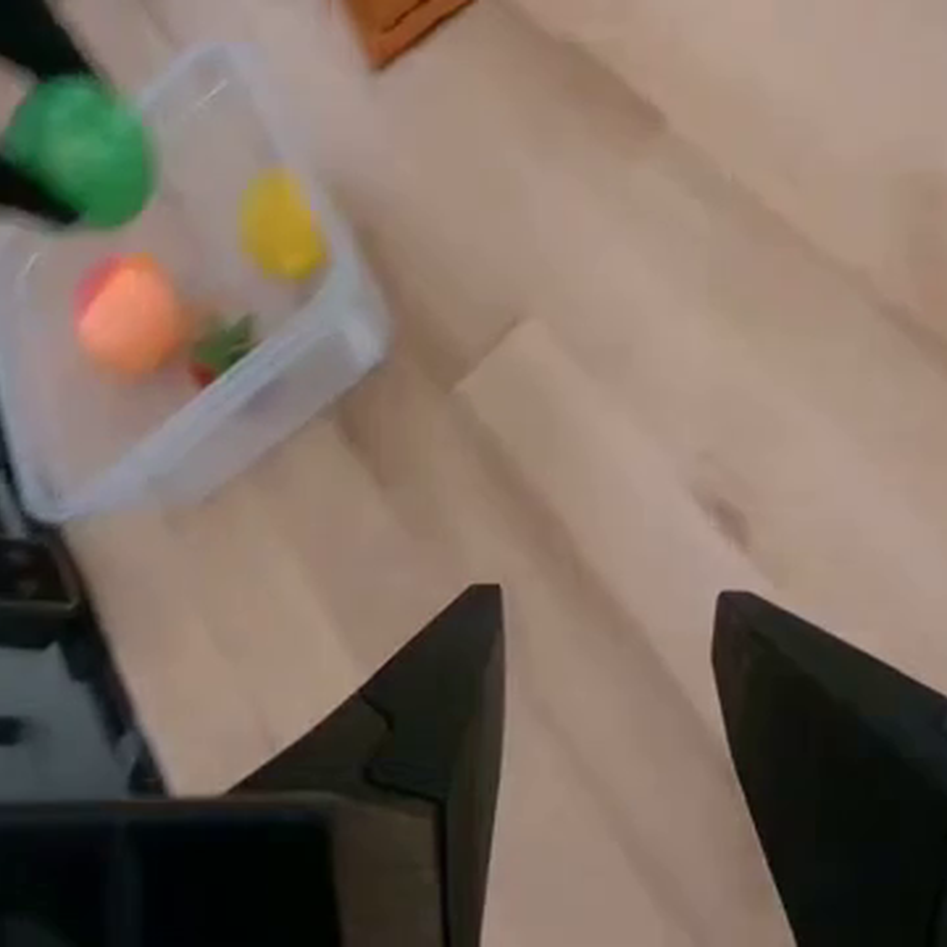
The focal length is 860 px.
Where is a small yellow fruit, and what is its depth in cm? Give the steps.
Location: (285, 245)
Opposite edges: (253, 185), (305, 277)
Size in pixels = sqrt((305 - 253)**2 + (277 - 185)**2) = 106 px
Physical size ~ 4.3 cm
Distance from the camera = focal length * physical size / size in pixels = 860 * 4.3 / 106 = 34.9 cm
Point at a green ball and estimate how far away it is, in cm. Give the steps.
Location: (80, 145)
Opposite edges: (53, 190), (126, 103)
Size in pixels = sqrt((126 - 53)**2 + (190 - 103)**2) = 114 px
Physical size ~ 3.9 cm
Distance from the camera = focal length * physical size / size in pixels = 860 * 3.9 / 114 = 29.4 cm
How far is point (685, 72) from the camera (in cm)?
34.4
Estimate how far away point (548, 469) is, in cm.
32.3
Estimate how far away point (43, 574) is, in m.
0.387
